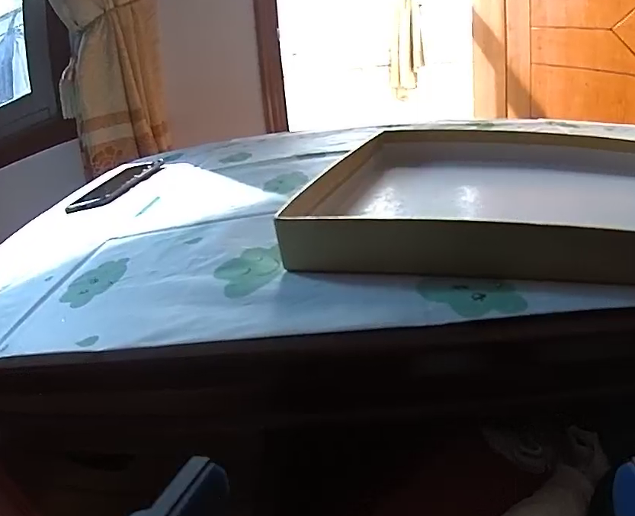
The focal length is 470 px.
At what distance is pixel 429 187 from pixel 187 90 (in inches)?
37.75

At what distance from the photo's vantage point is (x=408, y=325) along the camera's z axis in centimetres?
18.5

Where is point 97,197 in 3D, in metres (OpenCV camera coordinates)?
(-0.262, -0.077, 0.505)

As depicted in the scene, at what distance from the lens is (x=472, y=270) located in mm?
213

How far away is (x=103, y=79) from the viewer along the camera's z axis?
3.135 ft

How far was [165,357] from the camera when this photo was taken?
200 mm

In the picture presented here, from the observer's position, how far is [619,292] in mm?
182

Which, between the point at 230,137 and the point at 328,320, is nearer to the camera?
the point at 328,320

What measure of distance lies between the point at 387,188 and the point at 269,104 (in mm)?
942

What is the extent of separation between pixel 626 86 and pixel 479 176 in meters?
0.918

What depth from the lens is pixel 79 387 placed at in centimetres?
21.0

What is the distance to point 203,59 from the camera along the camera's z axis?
1.103 metres

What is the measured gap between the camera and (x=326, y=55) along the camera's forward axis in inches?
107.17

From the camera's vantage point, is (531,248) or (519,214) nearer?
(531,248)

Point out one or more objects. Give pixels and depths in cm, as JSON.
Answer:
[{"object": "shallow cardboard tray", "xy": [546, 258], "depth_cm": 19.7}, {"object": "bench", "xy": [128, 296], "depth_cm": 26.0}, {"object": "dark phone", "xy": [116, 187], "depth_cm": 53.3}]

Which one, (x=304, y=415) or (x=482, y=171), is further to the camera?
(x=482, y=171)

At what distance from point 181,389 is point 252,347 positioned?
0.043m

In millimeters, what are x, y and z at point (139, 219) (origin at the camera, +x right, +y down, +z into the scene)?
(-162, -38, 401)
